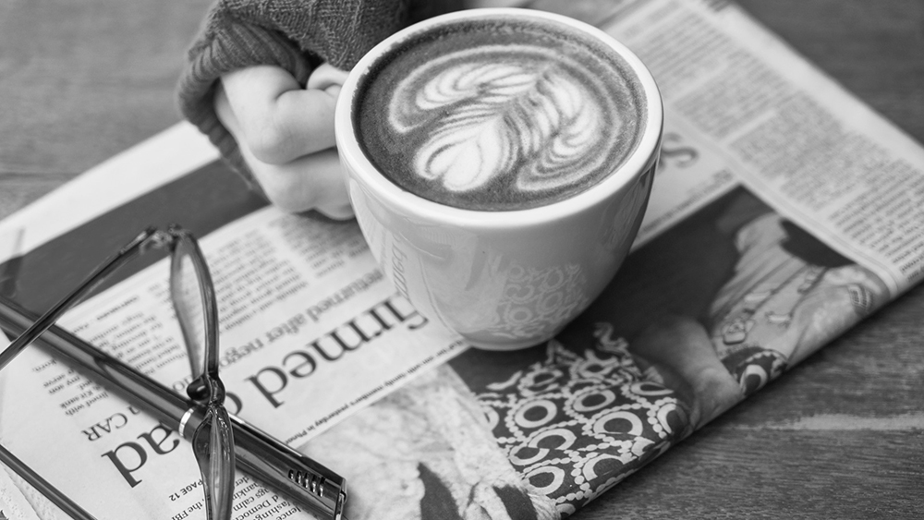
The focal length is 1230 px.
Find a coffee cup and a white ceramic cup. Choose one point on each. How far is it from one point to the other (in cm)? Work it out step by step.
Coffee cup: at (499, 166), depth ≈ 38.8 cm
White ceramic cup: at (502, 245), depth ≈ 37.1 cm
Offset in the image plane ≈ 2.5 cm
Depth offset = 38.8 - 37.1 = 1.7 cm
Total distance = √(offset in the image plane² + depth offset²) = √(2.5² + 1.7²) = 3.0 cm
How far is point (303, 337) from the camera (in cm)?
45.6
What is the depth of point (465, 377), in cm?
44.2
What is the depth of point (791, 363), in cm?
43.6
